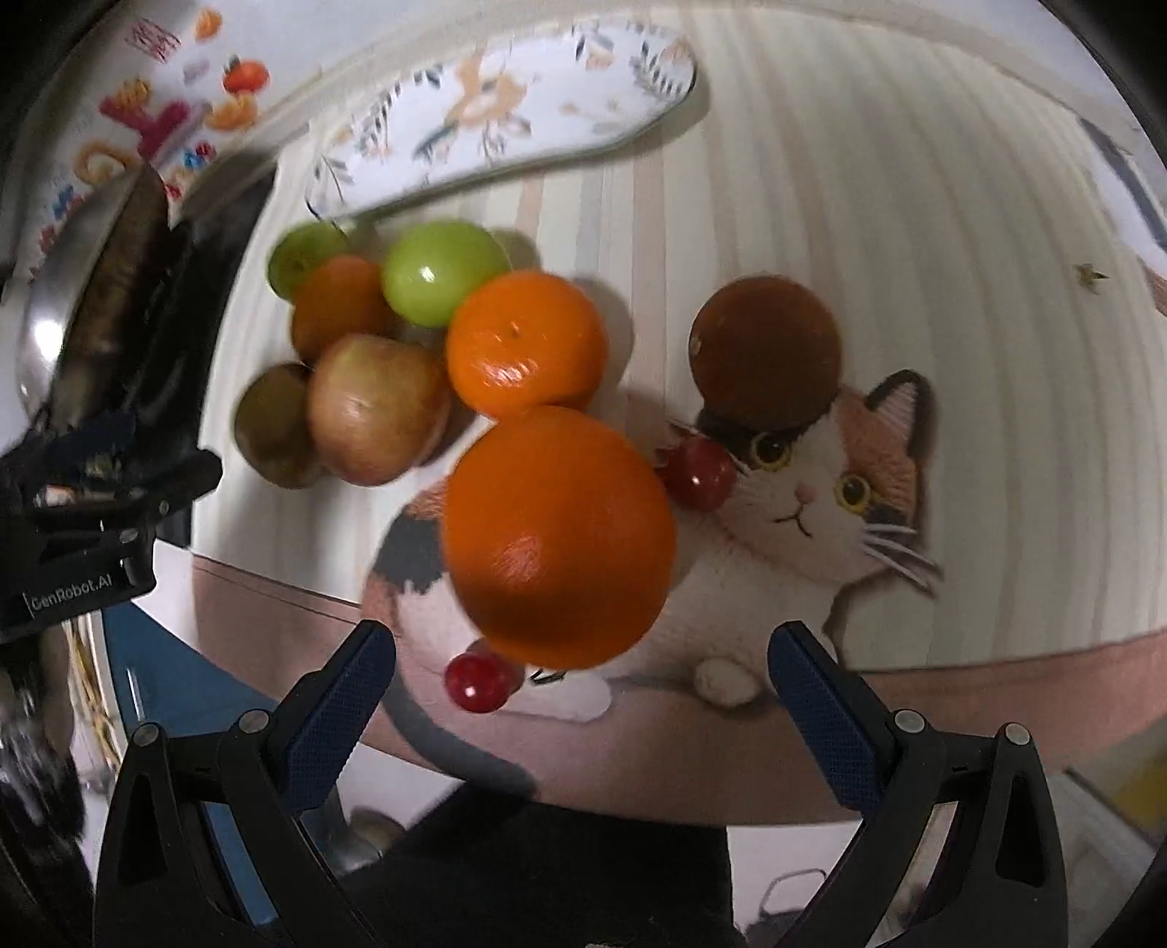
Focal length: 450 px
If the big orange near x=556, y=521 were slid straight toward the printed calico cat, would it move left or right across the image? -> right
If pixel rows were numbered from the bottom of the photo upward, which of the dark brown fruit near x=764, y=340 or the printed calico cat would sit on a higher-numbered row? -> the dark brown fruit
Ranking the objects by how close they appear to the image's bottom edge, closest first, does the dark brown fruit near x=764, y=340 rank above the big orange near x=556, y=521? -> no
The printed calico cat would end up on which side, right or left, if the picture were turned through 360°? -> right
From the camera's perspective, is 'to the left of the big orange near x=556, y=521' a wrong description of where the dark brown fruit near x=764, y=340 is? -> yes
What sign is the dark brown fruit near x=764, y=340's horizontal offset from centre if rightward counts as positive, negative or positive? -> positive
